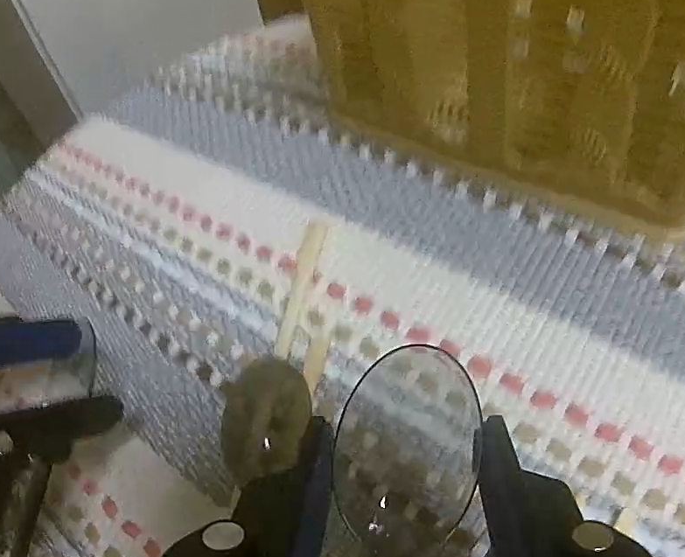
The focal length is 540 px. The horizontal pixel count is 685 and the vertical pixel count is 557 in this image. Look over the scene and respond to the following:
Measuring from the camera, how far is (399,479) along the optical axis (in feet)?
0.561

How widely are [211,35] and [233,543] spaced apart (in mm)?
611

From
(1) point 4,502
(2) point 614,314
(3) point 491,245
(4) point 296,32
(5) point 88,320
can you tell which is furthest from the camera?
(4) point 296,32

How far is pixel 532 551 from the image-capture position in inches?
2.86

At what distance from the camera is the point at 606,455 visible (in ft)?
0.523

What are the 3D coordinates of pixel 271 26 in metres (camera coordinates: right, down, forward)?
(-0.051, -0.168, 0.332)

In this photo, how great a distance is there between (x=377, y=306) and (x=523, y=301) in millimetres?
56

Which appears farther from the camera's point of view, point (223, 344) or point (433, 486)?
point (223, 344)

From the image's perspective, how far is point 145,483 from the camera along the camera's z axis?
189mm

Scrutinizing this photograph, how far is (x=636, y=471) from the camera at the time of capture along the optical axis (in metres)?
0.153

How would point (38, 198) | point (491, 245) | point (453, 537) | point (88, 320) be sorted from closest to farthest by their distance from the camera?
point (453, 537) → point (491, 245) → point (88, 320) → point (38, 198)

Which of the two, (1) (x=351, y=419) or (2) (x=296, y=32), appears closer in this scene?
(1) (x=351, y=419)

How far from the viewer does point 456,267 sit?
0.686 feet

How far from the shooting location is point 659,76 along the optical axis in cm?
13.8

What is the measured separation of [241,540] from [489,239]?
166 mm

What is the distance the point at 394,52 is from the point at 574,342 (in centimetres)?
13.1

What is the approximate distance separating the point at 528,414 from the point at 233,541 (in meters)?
0.126

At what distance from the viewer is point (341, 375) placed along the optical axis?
0.641ft

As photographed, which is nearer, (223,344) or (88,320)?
(223,344)

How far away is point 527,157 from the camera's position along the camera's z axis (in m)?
0.204

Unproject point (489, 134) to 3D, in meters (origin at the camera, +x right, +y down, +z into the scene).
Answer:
(0.058, -0.059, 0.205)

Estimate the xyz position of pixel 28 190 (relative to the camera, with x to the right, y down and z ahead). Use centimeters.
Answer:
(-20.4, -5.8, 30.2)

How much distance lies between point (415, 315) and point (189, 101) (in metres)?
0.200
